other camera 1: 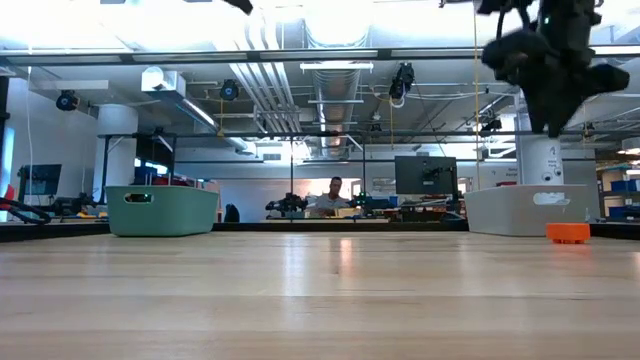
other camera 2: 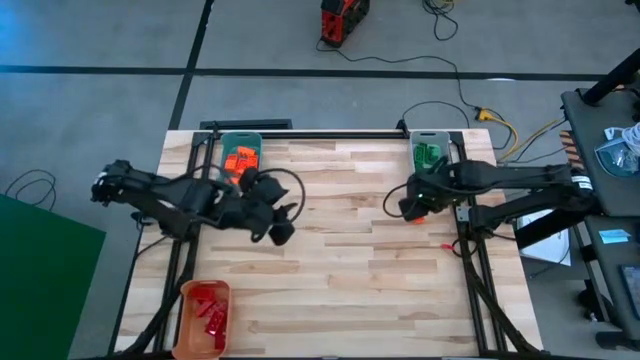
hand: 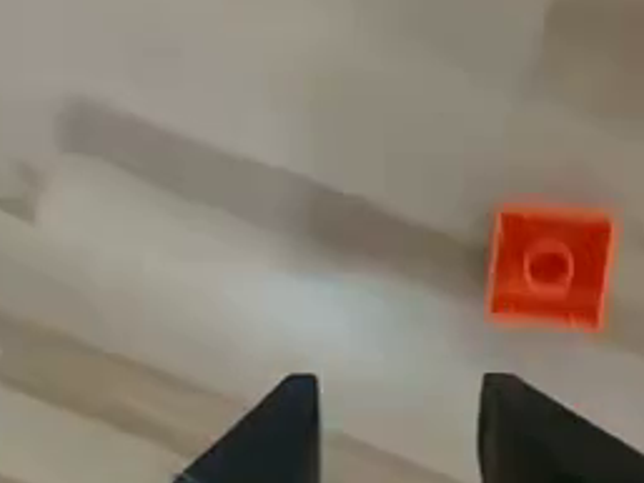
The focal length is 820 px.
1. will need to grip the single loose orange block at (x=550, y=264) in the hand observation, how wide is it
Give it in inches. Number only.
1.3
